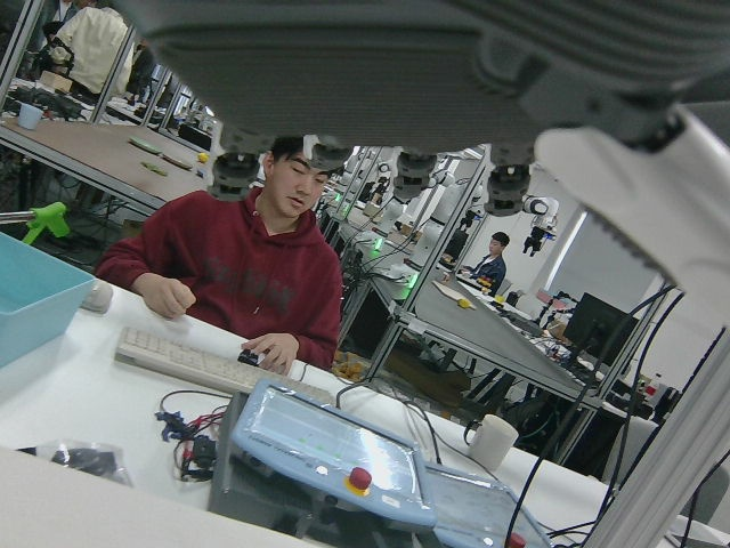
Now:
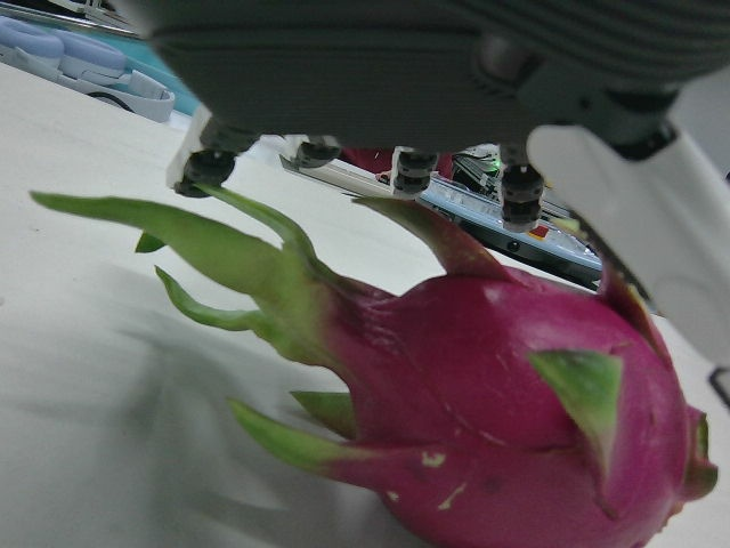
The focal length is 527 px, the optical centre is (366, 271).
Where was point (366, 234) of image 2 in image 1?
out of view
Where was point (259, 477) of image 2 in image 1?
out of view
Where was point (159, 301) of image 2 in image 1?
out of view
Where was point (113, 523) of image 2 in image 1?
out of view
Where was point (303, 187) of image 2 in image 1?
[42, 487]
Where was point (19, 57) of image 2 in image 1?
out of view
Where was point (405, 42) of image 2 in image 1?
on the gripper
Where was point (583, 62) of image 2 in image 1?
on the gripper
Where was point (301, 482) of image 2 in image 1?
out of view
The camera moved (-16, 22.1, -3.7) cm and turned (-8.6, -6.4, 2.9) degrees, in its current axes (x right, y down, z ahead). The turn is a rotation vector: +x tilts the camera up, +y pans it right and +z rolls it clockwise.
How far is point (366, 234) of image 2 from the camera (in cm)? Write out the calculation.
Match in image 1: out of view, so can't triangulate
Depth by eye ≈ 50.0 cm
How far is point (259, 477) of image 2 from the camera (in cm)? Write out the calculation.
Match in image 1: out of view, so can't triangulate
Depth by eye ≈ 18.5 cm
